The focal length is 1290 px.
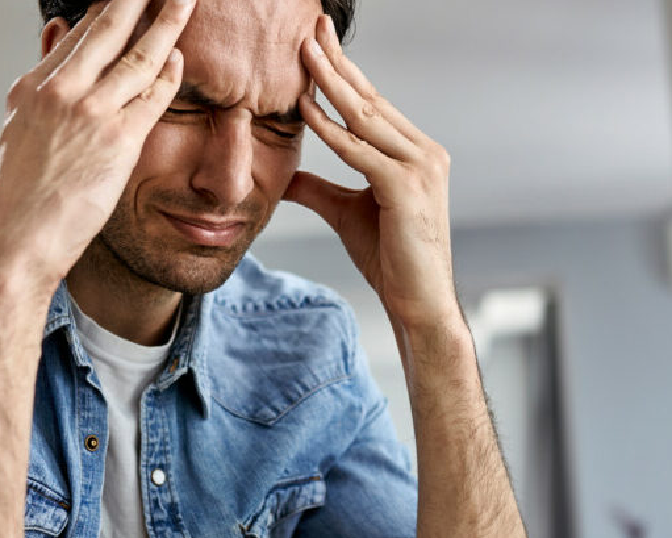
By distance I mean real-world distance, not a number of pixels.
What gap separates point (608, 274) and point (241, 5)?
698 cm

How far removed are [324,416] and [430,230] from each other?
0.23 metres

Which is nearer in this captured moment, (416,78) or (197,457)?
(197,457)

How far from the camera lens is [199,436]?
4.01 feet

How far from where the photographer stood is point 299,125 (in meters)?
1.25

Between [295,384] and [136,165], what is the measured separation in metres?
0.28

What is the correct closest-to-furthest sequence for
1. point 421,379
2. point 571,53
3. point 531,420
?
point 421,379 < point 571,53 < point 531,420

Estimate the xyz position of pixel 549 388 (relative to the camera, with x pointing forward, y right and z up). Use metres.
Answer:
(10.37, 1.72, -0.97)

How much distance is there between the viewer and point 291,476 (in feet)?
4.09

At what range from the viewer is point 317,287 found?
1.40m

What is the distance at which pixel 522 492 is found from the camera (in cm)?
1210

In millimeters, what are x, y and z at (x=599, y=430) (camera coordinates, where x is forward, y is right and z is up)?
(7717, 1588, -975)

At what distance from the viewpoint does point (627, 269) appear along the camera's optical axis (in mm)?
7945

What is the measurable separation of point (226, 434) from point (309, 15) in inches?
16.2

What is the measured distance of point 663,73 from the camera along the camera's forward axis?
5499 millimetres

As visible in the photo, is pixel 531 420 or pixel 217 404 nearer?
pixel 217 404

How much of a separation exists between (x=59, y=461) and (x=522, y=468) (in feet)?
40.8

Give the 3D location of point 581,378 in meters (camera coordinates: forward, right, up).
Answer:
(7.76, 1.49, -0.66)

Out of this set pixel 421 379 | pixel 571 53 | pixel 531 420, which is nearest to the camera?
pixel 421 379

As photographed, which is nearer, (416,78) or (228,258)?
(228,258)

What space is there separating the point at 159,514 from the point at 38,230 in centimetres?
33

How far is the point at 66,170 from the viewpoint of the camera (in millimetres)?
995

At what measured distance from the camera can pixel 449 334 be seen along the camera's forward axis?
45.9 inches
